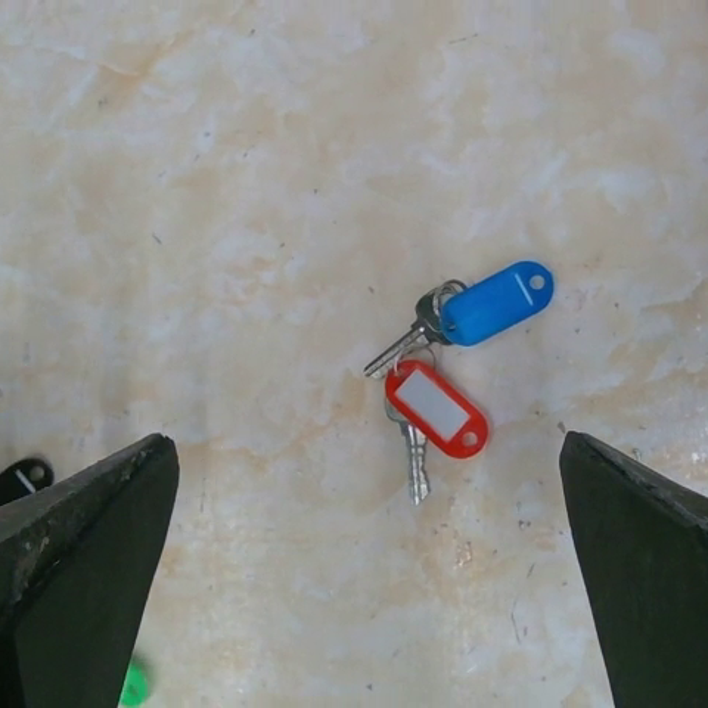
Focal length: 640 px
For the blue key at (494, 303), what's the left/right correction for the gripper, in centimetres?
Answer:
Maybe 4.8 centimetres to the right.
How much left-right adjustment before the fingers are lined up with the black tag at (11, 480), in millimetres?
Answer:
181 millimetres to the left to line up with the black tag at (11, 480).
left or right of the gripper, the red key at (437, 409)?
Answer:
I'd say right.
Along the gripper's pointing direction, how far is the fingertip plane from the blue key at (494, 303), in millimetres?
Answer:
Approx. 103 millimetres.
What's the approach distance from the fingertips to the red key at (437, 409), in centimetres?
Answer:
About 7.4 centimetres.
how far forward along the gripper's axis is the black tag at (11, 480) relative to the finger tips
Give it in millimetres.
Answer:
Roughly 76 millimetres.
